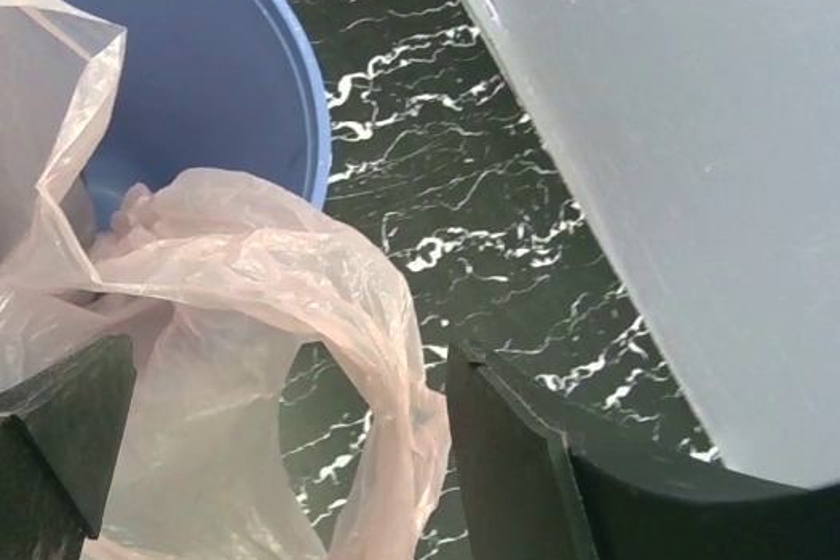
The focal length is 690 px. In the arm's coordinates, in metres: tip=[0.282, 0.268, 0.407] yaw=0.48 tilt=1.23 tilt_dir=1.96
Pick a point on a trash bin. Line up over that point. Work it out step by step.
Trash bin: at (222, 106)
Spot straight below the gripper: (232, 400)
Offset right in the picture ≈ 0.006 m
Offset up in the picture ≈ 0.178 m
Picture right, in the arm's axes = (cos(yaw), sin(yaw)) = (cos(0.48), sin(0.48)) = (0.887, 0.462)
Picture up, in the arm's axes = (-sin(yaw), cos(yaw)) = (-0.462, 0.887)
Move = offset right * picture right + offset up * picture up = 0.006 * (0.887, 0.462) + 0.178 * (-0.462, 0.887) = (-0.077, 0.161) m
Target = tip + move = (0.282, 0.268) + (-0.077, 0.161) = (0.205, 0.429) m
Length of the move = sqrt((-0.077)^2 + 0.161^2) = 0.178 m
Lined up before the move (within 0.02 m)? 0.178 >= 0.02, so no
